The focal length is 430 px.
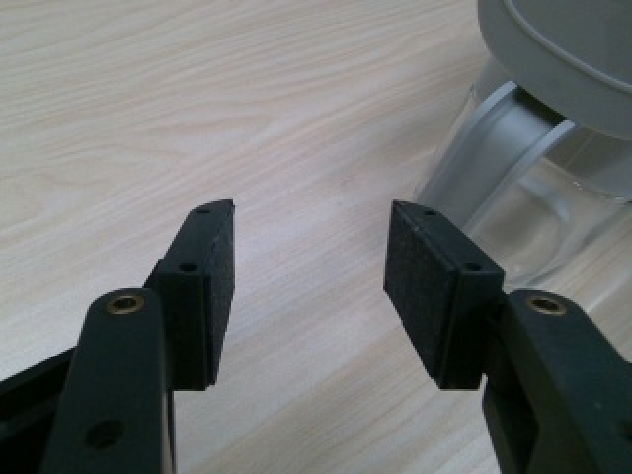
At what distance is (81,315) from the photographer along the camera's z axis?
0.157 metres

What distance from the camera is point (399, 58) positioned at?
0.983ft

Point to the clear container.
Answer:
[548, 186]

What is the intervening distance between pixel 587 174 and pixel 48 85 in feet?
0.838

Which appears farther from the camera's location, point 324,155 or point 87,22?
point 87,22

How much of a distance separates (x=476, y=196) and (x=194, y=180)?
0.128 metres

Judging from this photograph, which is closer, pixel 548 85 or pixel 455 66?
pixel 548 85

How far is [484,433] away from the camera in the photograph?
16.0 centimetres

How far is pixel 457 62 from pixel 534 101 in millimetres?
202

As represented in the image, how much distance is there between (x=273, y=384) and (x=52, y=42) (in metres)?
0.241

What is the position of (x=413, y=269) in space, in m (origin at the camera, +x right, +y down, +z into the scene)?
(0.022, 0.007, 0.099)

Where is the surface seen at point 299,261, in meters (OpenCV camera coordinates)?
(-0.008, 0.011, 0.188)

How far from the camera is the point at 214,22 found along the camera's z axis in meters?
0.287

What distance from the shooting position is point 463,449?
156mm

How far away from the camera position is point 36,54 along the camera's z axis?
0.777ft

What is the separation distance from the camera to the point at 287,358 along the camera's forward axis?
163mm

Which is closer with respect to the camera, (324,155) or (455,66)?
(324,155)

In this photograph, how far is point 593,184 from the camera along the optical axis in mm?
146
